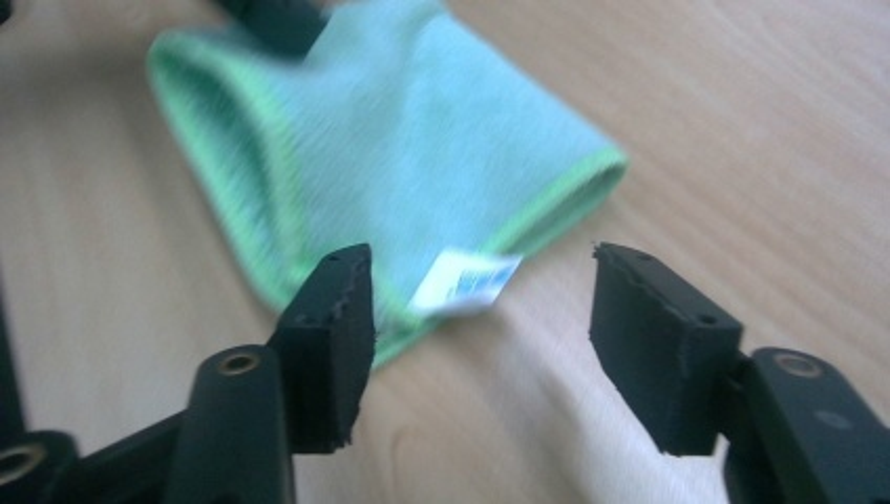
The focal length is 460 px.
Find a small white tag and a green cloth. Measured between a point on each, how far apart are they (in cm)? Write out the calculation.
Small white tag: at (462, 286), depth ≈ 13.7 cm
Green cloth: at (391, 141), depth ≈ 16.3 cm
Gap across the image ≈ 5.5 cm
Depth gap = 16.3 − 13.7 = 2.6 cm
Total distance = √(gap across the image² + depth gap²) = √(5.5² + 2.6²) = 6.1 cm
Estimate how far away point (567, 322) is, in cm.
14.8
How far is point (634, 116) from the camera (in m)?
0.19
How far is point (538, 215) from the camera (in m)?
0.14
